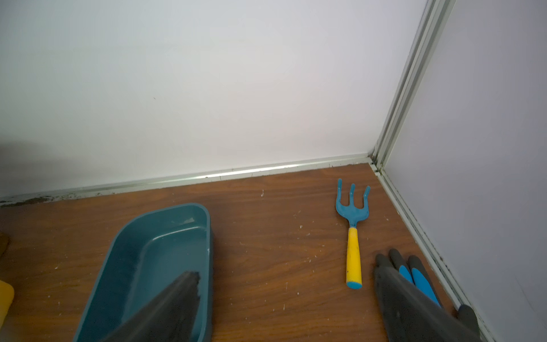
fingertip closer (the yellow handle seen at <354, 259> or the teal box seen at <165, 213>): the yellow handle
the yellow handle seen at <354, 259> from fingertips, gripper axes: right by 12.6 cm, down by 19.9 cm and forward by 18.4 cm
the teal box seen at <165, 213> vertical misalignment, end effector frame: down by 15.0 cm
